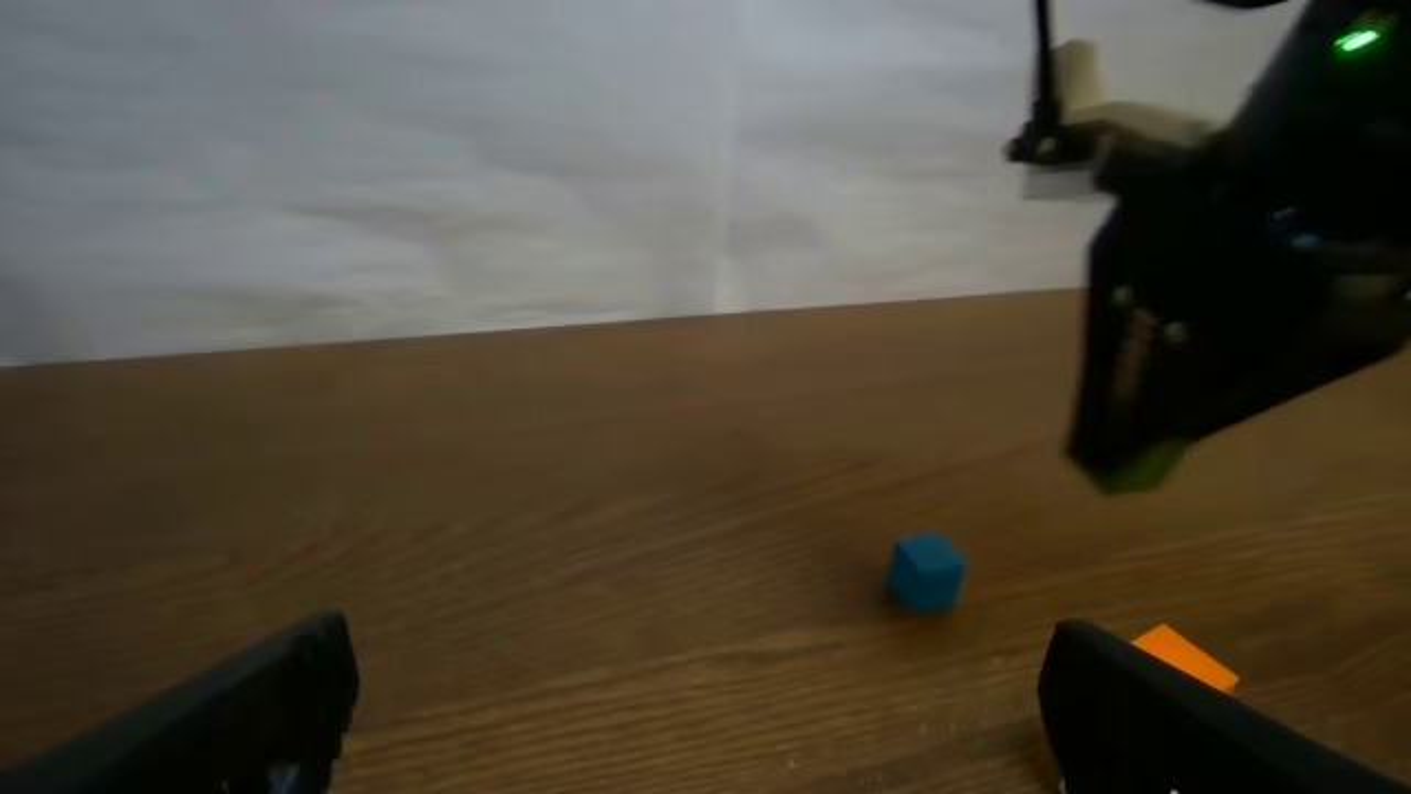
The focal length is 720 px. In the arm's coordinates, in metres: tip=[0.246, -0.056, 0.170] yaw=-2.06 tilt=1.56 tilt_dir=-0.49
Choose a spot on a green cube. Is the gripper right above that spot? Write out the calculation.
Green cube: pixel (1140, 466)
Where the gripper would land: below the image
Gap right in the image: about 0.158 m
Gap up in the image: about 0.160 m
Image right, in the arm's axes = (cos(yaw), sin(yaw)) = (cos(-2.06), sin(-2.06)) = (-0.470, -0.883)
Image up, in the arm's axes = (-sin(yaw), cos(yaw)) = (0.883, -0.470)
Move = gap right * image right + gap up * image up = 0.158 * (-0.470, -0.883) + 0.160 * (0.883, -0.470) = (0.067, -0.215) m
New position = tip + move = (0.246, -0.056) + (0.067, -0.215) = (0.313, -0.271) m
Distance to move = sqrt(0.067^2 + (-0.215)^2) = 0.225 m
Lined up (within 0.02 m)? 0.225 >= 0.02, so no
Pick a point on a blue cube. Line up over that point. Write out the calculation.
Blue cube: pixel (927, 572)
Where the gripper would land: below the image
Gap right in the image: about 0.112 m
Gap up in the image: about 0.210 m
Image right, in the arm's axes = (cos(yaw), sin(yaw)) = (cos(-2.06), sin(-2.06)) = (-0.470, -0.883)
Image up, in the arm's axes = (-sin(yaw), cos(yaw)) = (0.883, -0.470)
Move = gap right * image right + gap up * image up = 0.112 * (-0.470, -0.883) + 0.210 * (0.883, -0.470) = (0.133, -0.198) m
New position = tip + move = (0.246, -0.056) + (0.133, -0.198) = (0.379, -0.254) m
Distance to move = sqrt(0.133^2 + (-0.198)^2) = 0.239 m
Lined up already (within 0.02 m)? 0.239 >= 0.02, so no
